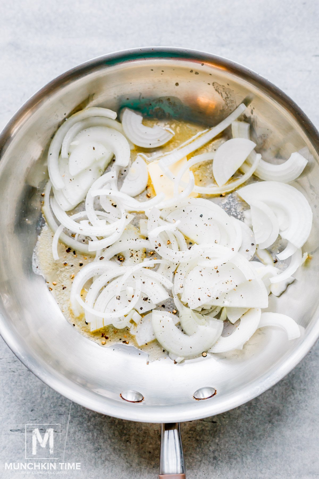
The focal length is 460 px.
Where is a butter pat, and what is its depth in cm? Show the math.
Position in the image: (165, 181)
Opposite edges: (148, 172), (197, 193)
Span in pixels = sqrt((197 - 148)^2 + (193 - 172)^2) = 53 px
Real span: about 4.2 cm
Distance = focal length * real span / span in pixels = 460 * 4.2 / 53 = 36.5 cm
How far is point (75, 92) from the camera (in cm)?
33.8
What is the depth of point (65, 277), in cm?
36.0
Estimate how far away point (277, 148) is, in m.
0.353
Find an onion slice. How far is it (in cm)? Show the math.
Position in the image: (202, 138)
Opposite edges: (163, 164), (246, 107)
Span in pixels = sqrt((246 - 163)^2 + (164 - 107)^2) = 101 px
Real span: about 7.9 cm
Distance = focal length * real span / span in pixels = 460 * 7.9 / 101 = 36.0 cm
